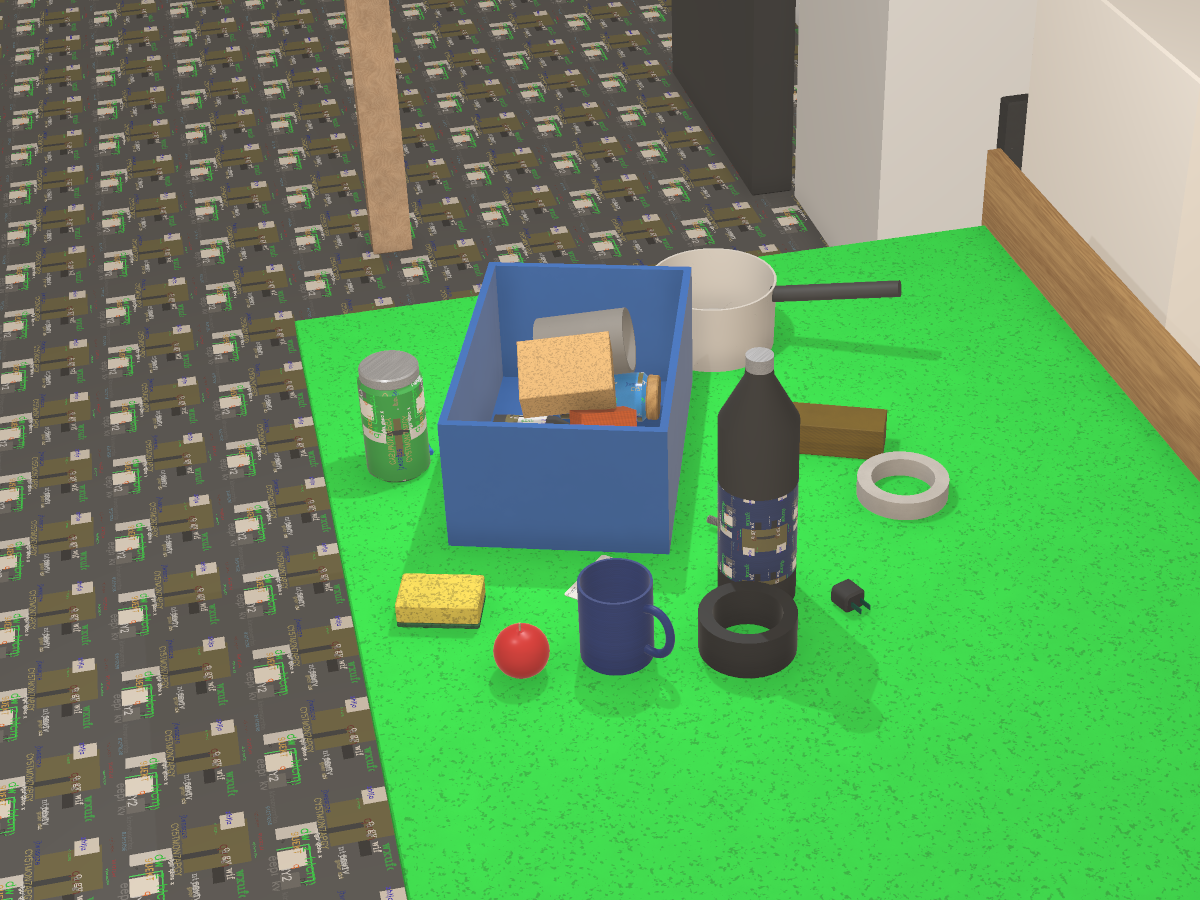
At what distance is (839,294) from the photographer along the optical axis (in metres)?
2.611

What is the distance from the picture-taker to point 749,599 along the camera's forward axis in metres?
2.197

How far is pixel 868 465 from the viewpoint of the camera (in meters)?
2.421

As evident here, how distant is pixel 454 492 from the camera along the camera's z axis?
7.580 ft

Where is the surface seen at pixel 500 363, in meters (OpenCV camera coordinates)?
(-0.130, -0.113, 2.631)

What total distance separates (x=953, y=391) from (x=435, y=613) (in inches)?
30.97

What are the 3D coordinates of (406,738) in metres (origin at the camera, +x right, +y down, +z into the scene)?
(-0.201, 0.299, 2.080)

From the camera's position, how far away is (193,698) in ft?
10.372

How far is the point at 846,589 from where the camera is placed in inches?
87.45

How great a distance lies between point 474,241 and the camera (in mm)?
4397

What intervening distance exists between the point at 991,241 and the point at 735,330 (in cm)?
52.1

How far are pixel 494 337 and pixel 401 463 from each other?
0.767 ft

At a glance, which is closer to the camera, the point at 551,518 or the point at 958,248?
the point at 551,518

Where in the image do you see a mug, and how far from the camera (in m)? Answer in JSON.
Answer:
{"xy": [619, 617], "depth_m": 2.107}

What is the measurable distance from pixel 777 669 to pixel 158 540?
1676 mm

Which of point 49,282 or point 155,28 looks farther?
point 155,28

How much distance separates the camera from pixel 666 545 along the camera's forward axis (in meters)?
2.320

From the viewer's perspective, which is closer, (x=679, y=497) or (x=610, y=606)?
(x=610, y=606)
